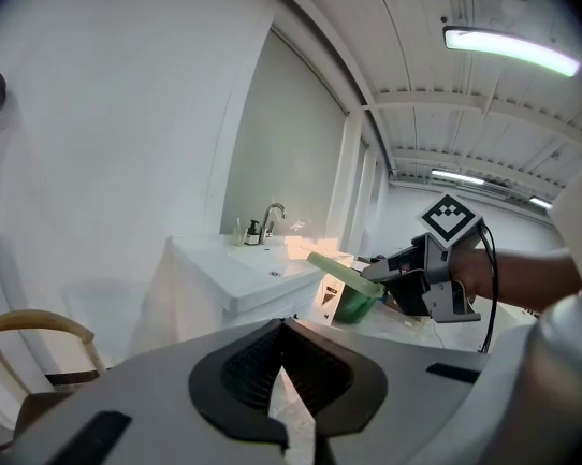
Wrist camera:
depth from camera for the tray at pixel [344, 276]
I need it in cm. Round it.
26 cm

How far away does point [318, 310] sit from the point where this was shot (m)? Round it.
0.88 m

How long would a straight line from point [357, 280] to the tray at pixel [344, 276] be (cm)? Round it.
2 cm

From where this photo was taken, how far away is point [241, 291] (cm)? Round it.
36 cm

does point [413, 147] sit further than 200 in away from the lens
Nope

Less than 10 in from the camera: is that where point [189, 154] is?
Nope

